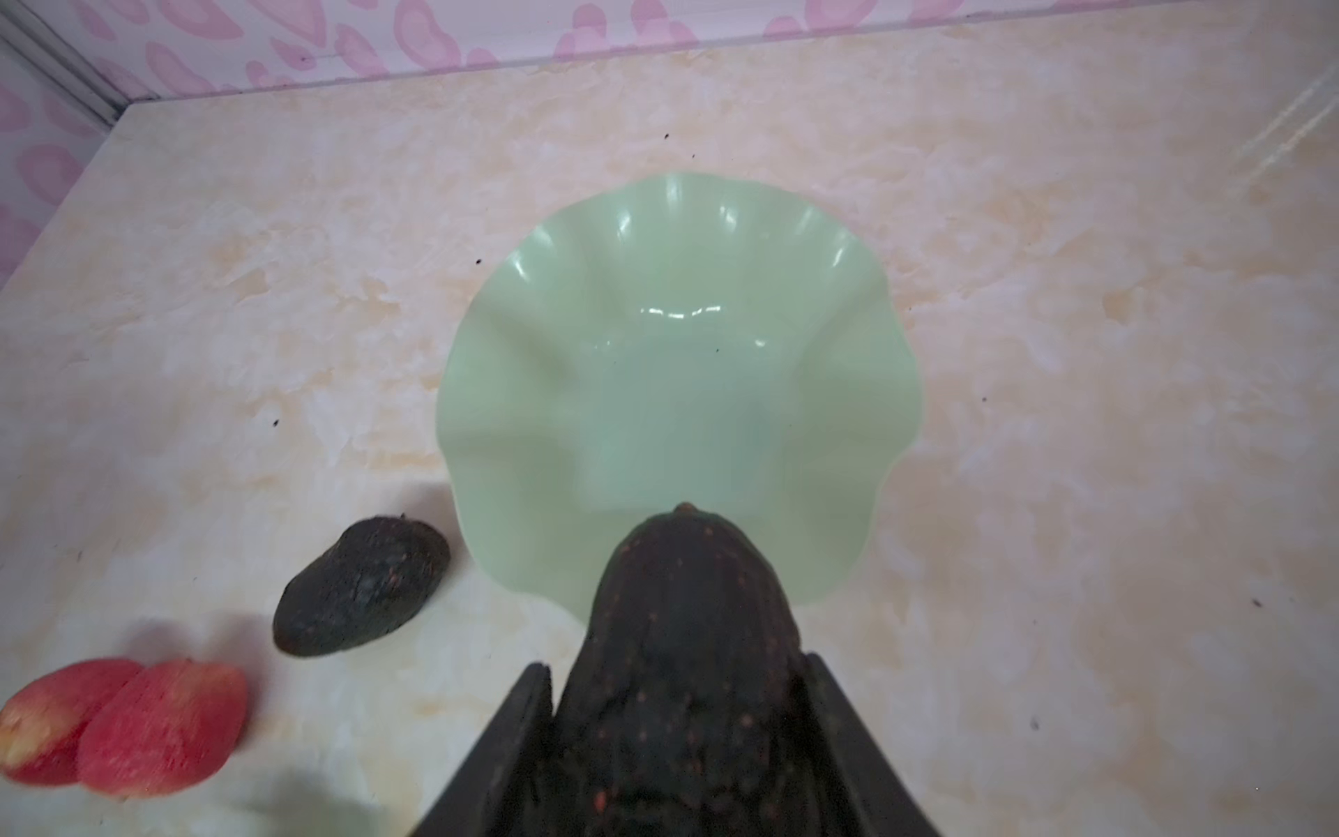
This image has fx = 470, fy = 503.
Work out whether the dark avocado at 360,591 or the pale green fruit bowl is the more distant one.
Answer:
The pale green fruit bowl.
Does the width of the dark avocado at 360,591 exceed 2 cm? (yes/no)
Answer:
Yes.
